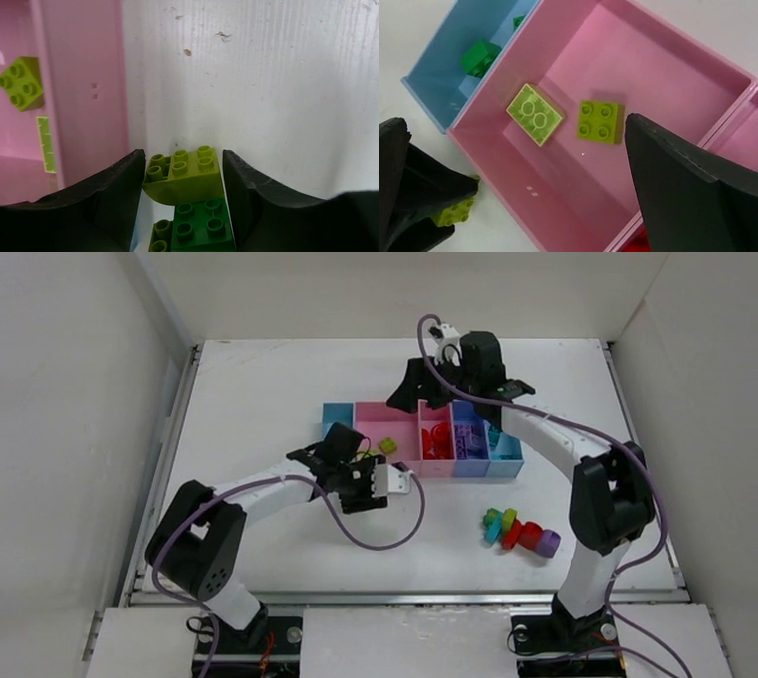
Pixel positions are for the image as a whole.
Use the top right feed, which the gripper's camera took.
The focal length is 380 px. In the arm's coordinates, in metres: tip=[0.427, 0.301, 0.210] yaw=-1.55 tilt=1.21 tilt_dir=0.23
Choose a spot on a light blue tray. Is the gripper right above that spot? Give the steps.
Light blue tray: pixel (480, 0)
Spot straight below the gripper: (633, 152)
Gap right in the image ≈ -0.115 m
Gap up in the image ≈ 0.138 m
Image right, in the arm's axes = (cos(yaw), sin(yaw)) = (cos(-1.55), sin(-1.55)) = (0.021, -1.000)
Image up, in the arm's axes = (-sin(yaw), cos(yaw)) = (1.000, 0.021)
Move = gap right × image right + gap up × image up = -0.115 × (0.021, -1.000) + 0.138 × (1.000, 0.021) = (0.136, 0.118) m
New position = tip + move = (0.427, 0.301) + (0.136, 0.118) = (0.563, 0.419) m
Length of the move = √(0.136² + 0.118²) = 0.180 m
Lined up (within 0.02 m)? 0.180 ≥ 0.02, so no
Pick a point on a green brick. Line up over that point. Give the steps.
Green brick: pixel (476, 56)
Spot straight below the gripper: (633, 152)
Gap right in the image ≈ -0.130 m
Gap up in the image ≈ 0.092 m
Image right, in the arm's axes = (cos(yaw), sin(yaw)) = (cos(-1.55), sin(-1.55)) = (0.021, -1.000)
Image up, in the arm's axes = (-sin(yaw), cos(yaw)) = (1.000, 0.021)
Move = gap right × image right + gap up × image up = -0.130 × (0.021, -1.000) + 0.092 × (1.000, 0.021) = (0.089, 0.132) m
New position = tip + move = (0.427, 0.301) + (0.089, 0.132) = (0.516, 0.433) m
Length of the move = √(0.089² + 0.132²) = 0.159 m
Lined up before moving (within 0.02 m)? 0.159 ≥ 0.02, so no
